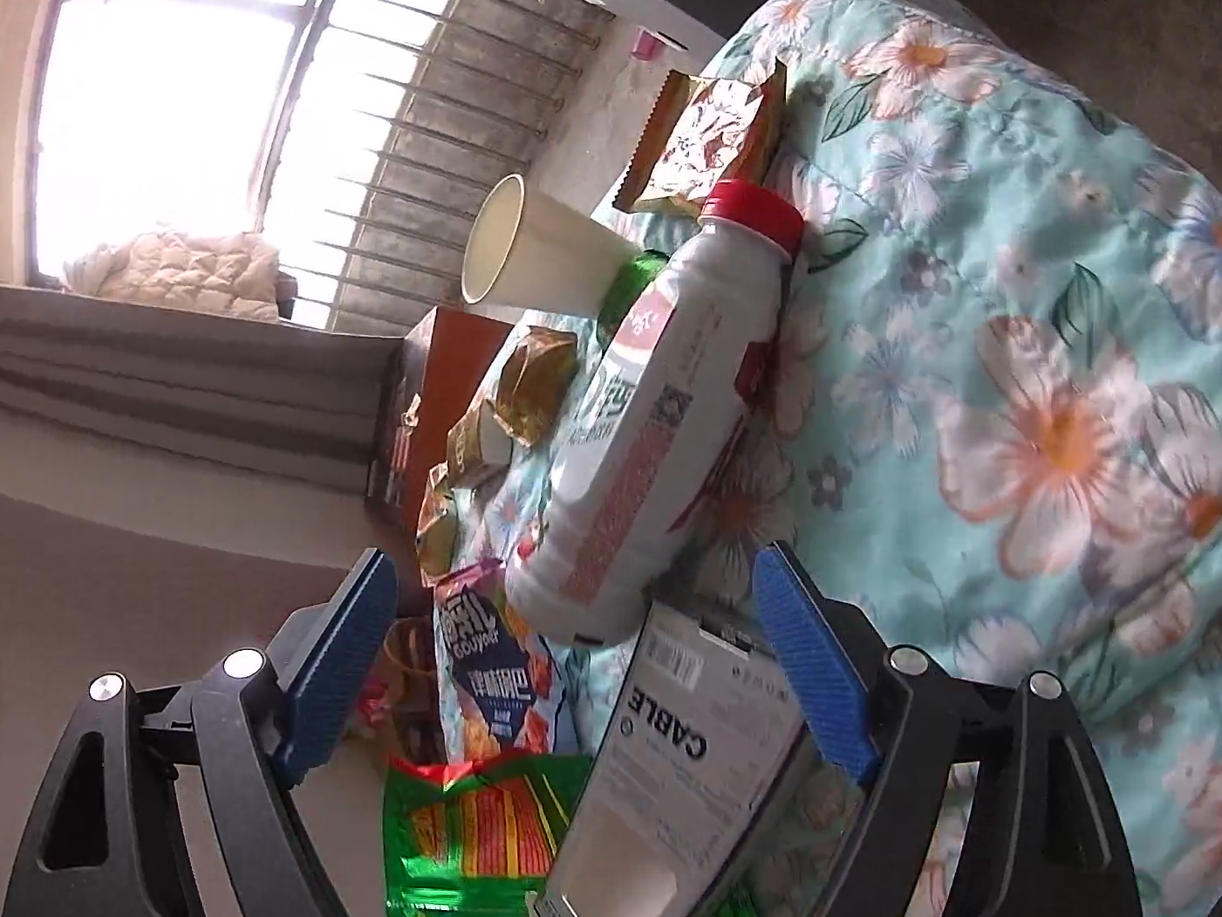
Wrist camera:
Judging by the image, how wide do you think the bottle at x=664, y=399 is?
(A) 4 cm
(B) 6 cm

(B)

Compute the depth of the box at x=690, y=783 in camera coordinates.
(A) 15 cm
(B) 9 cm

(A)

